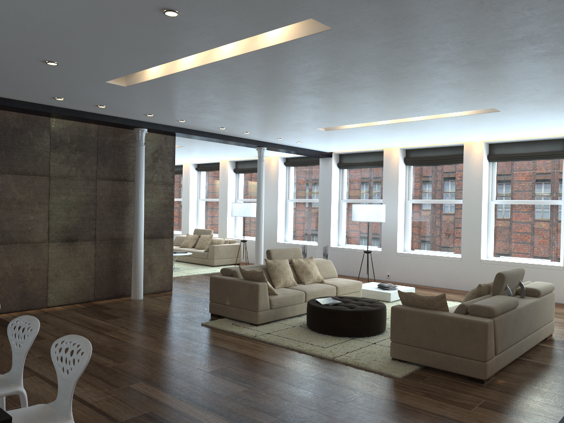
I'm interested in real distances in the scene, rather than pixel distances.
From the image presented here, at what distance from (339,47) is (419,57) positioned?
0.79 m

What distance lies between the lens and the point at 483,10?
133 inches

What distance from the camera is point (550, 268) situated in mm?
8854

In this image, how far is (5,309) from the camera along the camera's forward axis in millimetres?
6998

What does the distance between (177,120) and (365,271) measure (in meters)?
5.80

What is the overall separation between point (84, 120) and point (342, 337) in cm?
507

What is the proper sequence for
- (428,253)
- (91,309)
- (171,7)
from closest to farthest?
1. (171,7)
2. (91,309)
3. (428,253)

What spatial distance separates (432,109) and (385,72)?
2.02 metres

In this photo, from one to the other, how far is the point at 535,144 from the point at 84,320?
27.7ft

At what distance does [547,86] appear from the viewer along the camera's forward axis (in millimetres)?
5366

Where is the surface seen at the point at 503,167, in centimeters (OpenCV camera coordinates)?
(443, -88, 976)

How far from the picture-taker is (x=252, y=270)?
7.30 m

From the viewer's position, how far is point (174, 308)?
7645 millimetres

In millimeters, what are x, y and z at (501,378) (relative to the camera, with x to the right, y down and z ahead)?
(2125, 1613, 4729)

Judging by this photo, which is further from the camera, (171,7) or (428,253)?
(428,253)

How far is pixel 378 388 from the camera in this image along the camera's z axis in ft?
14.4

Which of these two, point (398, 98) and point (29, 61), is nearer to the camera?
point (29, 61)

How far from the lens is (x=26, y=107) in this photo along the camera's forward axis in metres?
6.75

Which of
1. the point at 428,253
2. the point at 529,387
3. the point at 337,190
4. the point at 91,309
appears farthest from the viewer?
the point at 337,190

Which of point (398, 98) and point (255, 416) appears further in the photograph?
point (398, 98)

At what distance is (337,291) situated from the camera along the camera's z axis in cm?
783

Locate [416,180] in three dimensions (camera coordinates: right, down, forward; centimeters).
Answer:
(303, -69, 1101)

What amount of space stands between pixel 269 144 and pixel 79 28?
21.7ft
